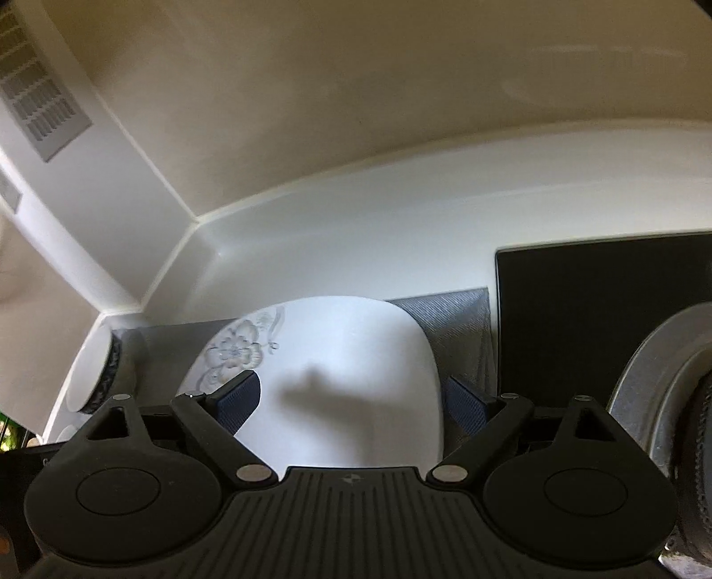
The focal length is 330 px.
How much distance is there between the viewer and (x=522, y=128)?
0.275 m

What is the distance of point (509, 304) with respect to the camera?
0.199 metres

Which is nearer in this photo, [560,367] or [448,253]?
[560,367]

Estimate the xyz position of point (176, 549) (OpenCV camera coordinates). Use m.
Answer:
(-0.026, 0.036, 0.035)

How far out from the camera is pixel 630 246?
0.590 feet

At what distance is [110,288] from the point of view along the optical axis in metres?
0.317

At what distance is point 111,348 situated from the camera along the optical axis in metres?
0.283

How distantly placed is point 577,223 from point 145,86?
0.482 m

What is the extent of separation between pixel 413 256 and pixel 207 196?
29.3 centimetres

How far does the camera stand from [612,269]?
17.7 centimetres

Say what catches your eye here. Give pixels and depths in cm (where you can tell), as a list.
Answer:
- black flat panel [592, 321]: 16.5 cm
- metal pan [658, 382]

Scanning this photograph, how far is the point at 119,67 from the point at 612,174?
1.867 feet

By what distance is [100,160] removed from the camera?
0.287 meters

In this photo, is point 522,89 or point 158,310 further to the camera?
point 158,310

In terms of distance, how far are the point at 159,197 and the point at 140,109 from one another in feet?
0.407

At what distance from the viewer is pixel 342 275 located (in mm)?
294

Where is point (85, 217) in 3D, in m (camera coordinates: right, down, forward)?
(-0.286, -0.097, 0.266)
